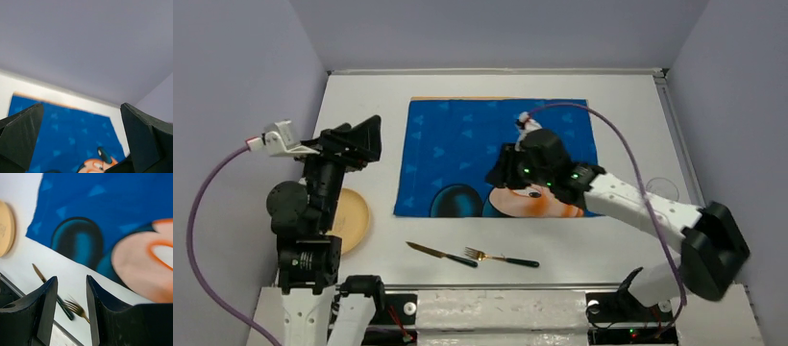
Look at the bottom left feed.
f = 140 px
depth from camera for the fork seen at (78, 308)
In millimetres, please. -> 326
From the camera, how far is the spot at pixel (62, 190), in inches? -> 13.4
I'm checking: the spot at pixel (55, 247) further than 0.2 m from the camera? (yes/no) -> yes
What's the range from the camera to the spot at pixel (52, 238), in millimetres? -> 361
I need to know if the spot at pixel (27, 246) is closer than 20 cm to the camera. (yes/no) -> no
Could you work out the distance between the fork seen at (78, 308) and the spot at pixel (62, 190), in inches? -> 11.1
